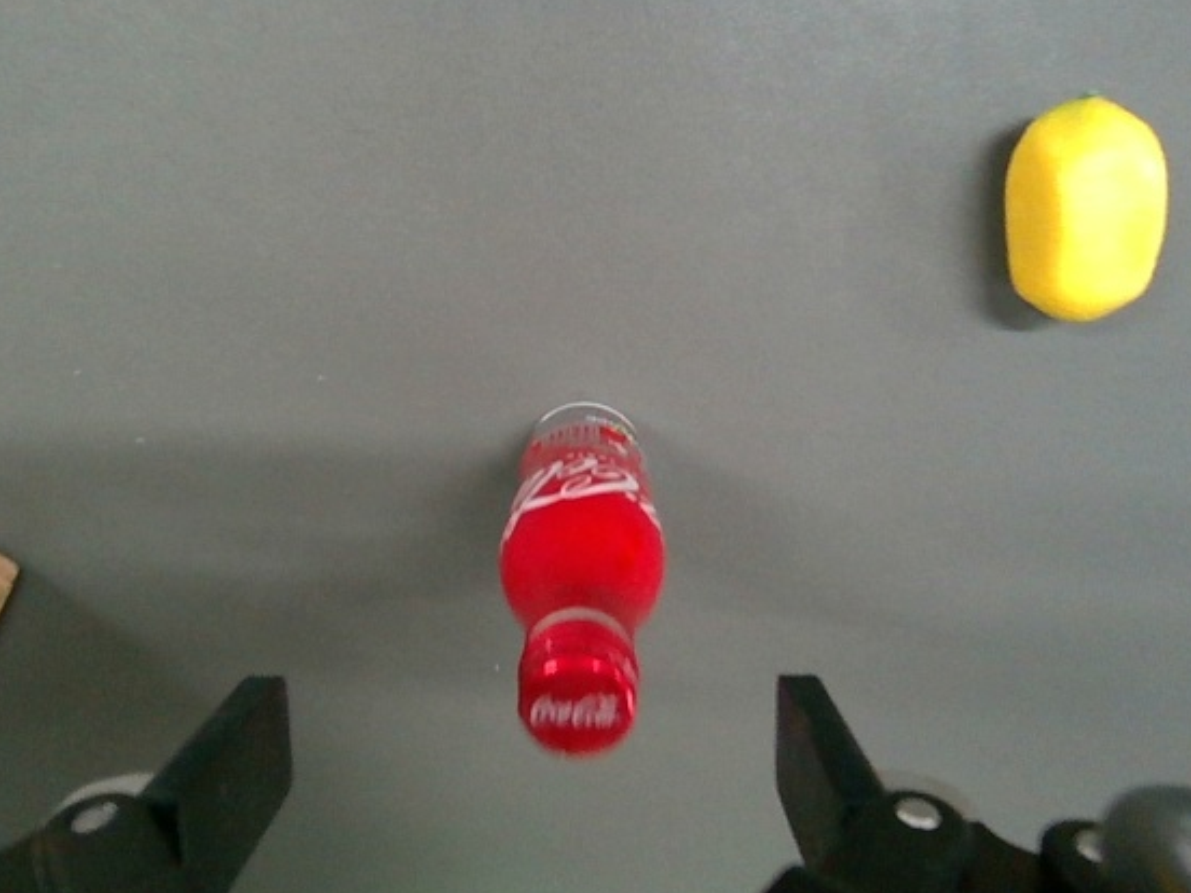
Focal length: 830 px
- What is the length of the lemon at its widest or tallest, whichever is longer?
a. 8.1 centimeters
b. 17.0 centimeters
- a. 8.1 centimeters
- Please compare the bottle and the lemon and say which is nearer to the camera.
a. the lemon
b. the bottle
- b. the bottle
